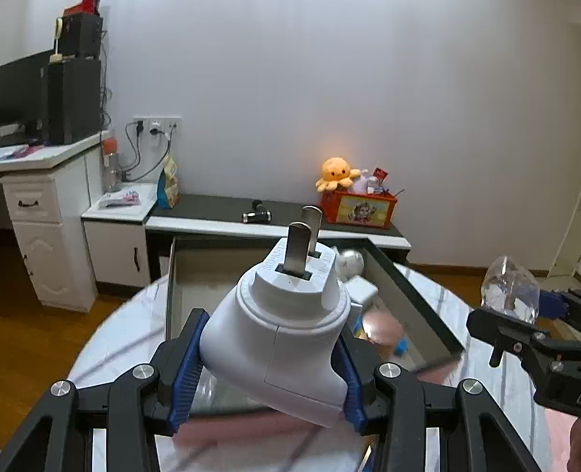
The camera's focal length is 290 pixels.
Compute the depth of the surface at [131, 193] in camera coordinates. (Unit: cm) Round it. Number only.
117

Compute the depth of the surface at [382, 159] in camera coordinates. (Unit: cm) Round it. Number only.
145

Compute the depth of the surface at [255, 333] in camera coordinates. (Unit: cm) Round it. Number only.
8

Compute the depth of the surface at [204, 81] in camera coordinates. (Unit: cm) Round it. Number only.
116

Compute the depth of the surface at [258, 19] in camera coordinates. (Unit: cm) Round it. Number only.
104

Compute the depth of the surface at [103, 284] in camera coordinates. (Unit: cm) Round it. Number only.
116

